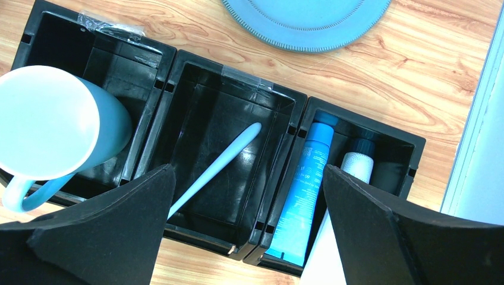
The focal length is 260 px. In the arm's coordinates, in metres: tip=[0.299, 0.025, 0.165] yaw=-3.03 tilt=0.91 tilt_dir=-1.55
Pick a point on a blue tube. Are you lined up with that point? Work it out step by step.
Blue tube: at (289, 243)
Spot straight below the gripper: (232, 161)
Gap right in the picture ≈ 0.057 m
Gap up in the picture ≈ -0.083 m
Picture right, in the arm's axes = (cos(yaw), sin(yaw)) = (cos(-3.03), sin(-3.03)) = (-0.994, -0.111)
Picture up, in the arm's axes = (-sin(yaw), cos(yaw)) = (0.111, -0.994)
Move = gap right × picture right + gap up × picture up = 0.057 × (-0.994, -0.111) + (-0.083) × (0.111, -0.994) = (-0.066, 0.076) m
Target = tip + move = (0.299, 0.025) + (-0.066, 0.076) = (0.233, 0.101) m
Distance to move = √((-0.066)² + 0.076²) = 0.101 m
Lined up (within 0.02 m)? 0.101 ≥ 0.02, so no
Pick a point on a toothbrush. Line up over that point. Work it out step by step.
Toothbrush: at (249, 133)
Spot straight below the gripper: (232, 161)
Gap right in the picture ≈ 0.018 m
Gap up in the picture ≈ 0.030 m
Picture right, in the arm's axes = (cos(yaw), sin(yaw)) = (cos(-3.03), sin(-3.03)) = (-0.994, -0.111)
Picture up, in the arm's axes = (-sin(yaw), cos(yaw)) = (0.111, -0.994)
Move = gap right × picture right + gap up × picture up = 0.018 × (-0.994, -0.111) + 0.030 × (0.111, -0.994) = (-0.015, -0.032) m
Target = tip + move = (0.299, 0.025) + (-0.015, -0.032) = (0.284, -0.007) m
Distance to move = √((-0.015)² + (-0.032)²) = 0.035 m
Lined up already (within 0.02 m)? 0.035 ≥ 0.02, so no
